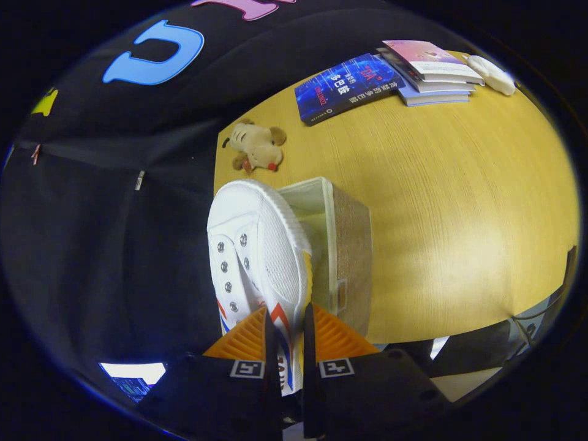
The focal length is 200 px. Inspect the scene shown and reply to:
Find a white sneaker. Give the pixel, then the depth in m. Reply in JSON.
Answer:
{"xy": [255, 245], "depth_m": 0.135}

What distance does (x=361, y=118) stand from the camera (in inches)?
14.58

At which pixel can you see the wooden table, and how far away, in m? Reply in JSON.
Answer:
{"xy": [445, 214], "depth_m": 0.257}

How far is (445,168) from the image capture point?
0.859 feet

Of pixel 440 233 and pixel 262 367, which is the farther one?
pixel 440 233

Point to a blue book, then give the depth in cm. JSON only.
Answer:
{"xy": [347, 87], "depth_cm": 33.7}

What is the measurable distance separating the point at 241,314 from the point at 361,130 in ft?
1.385

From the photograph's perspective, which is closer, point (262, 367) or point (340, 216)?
point (262, 367)

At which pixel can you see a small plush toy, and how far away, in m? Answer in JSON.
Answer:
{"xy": [256, 147], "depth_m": 0.466}

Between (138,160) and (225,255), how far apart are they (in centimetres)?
99.6

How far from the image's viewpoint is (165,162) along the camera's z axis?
0.839m

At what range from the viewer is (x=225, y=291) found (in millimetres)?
147

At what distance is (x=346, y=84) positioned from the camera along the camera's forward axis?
34.0 centimetres

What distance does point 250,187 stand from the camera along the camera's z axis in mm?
151

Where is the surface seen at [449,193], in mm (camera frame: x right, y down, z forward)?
(255, -54, 256)

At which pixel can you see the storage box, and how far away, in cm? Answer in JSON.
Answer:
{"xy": [338, 238], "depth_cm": 19.8}

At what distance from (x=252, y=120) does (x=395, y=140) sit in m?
0.497

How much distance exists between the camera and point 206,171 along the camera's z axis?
0.978m

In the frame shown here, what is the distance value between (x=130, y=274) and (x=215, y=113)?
34.11 inches

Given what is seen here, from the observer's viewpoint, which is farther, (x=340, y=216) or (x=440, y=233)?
(x=440, y=233)

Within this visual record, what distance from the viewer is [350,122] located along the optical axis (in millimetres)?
386

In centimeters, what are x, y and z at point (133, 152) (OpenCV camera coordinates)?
(-77.1, -39.2, 68.5)
